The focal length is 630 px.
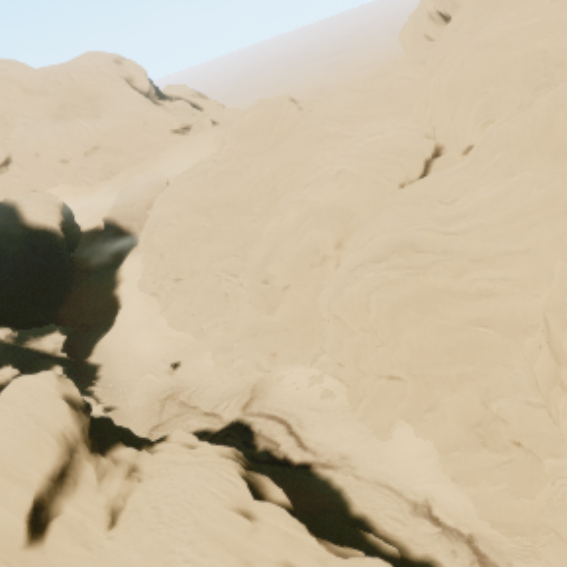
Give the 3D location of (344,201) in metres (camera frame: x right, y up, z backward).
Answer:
(3.58, 5.22, -40.21)

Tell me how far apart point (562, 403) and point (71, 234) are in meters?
67.2

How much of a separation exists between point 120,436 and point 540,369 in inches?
860

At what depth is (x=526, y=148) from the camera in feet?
109

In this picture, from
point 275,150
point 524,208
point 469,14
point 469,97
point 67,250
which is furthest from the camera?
point 67,250

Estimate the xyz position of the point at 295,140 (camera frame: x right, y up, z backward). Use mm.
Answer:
(638, 10971, -48166)

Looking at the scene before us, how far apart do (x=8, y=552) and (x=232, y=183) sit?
36.4m

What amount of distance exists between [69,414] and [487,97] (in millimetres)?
29752

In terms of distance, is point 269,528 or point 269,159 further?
point 269,159

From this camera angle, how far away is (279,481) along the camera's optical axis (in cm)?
3523

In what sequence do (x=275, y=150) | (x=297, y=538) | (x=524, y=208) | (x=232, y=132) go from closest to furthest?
(x=297, y=538)
(x=524, y=208)
(x=275, y=150)
(x=232, y=132)

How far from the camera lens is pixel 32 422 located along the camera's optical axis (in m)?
26.6

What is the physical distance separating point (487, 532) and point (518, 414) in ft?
17.6

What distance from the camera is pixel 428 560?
2794cm

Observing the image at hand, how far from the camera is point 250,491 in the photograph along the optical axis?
2738 centimetres

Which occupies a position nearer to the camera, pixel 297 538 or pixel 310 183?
pixel 297 538

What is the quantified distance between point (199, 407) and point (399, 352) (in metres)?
16.9

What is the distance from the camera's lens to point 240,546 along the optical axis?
2352 cm

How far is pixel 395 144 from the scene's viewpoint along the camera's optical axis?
134 feet

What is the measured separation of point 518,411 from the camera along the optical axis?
27795mm

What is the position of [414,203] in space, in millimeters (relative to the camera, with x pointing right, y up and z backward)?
(7185, 4590, -36653)

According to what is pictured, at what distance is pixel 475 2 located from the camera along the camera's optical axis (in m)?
43.7

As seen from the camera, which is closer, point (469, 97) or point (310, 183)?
point (469, 97)
